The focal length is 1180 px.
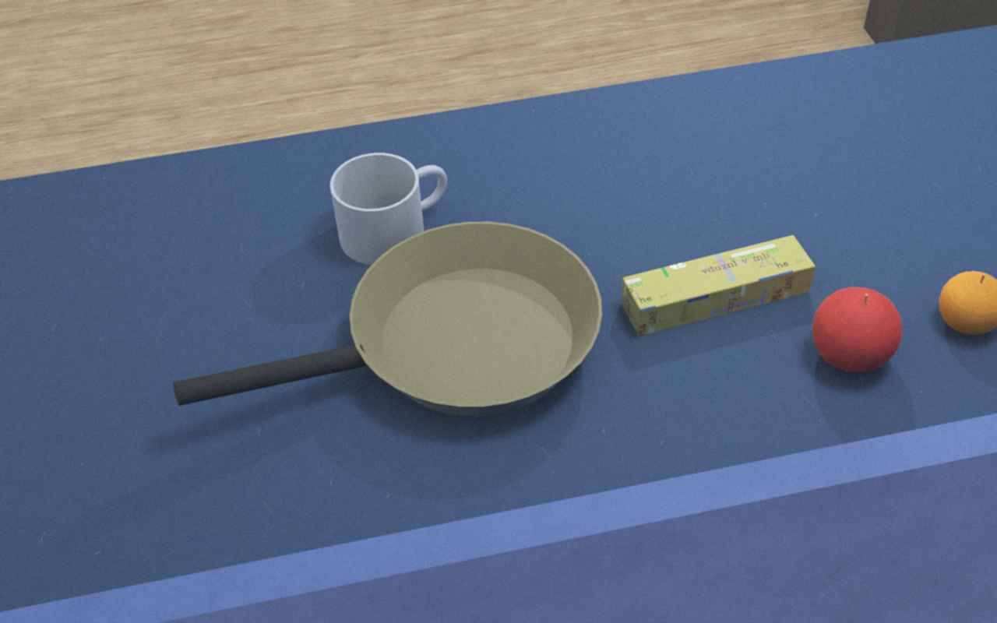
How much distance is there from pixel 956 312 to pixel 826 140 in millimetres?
310

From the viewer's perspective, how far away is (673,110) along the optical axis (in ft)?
4.58

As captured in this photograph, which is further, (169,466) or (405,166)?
(405,166)

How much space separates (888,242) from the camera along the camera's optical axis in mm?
1235

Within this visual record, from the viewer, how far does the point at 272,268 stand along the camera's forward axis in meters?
1.24

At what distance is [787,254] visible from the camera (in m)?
1.17

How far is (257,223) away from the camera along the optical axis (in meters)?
1.28

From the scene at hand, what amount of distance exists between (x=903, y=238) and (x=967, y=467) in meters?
0.75

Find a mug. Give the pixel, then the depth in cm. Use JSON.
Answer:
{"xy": [378, 191], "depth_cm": 127.4}

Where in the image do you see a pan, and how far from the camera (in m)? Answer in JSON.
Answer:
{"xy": [453, 323], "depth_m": 1.169}

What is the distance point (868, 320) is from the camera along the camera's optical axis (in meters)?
1.07

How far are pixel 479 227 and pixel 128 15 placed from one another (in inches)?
75.04

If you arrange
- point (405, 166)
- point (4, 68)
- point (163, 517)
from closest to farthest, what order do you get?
point (163, 517) < point (405, 166) < point (4, 68)

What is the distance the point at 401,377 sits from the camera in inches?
44.27

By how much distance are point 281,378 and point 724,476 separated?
616mm

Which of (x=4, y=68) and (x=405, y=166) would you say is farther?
(x=4, y=68)

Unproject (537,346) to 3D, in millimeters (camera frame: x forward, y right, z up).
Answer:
(1145, 38, -34)

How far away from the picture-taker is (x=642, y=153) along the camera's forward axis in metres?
1.34

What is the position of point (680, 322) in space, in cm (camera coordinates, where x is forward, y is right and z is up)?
(115.9, 17.8, -1.0)
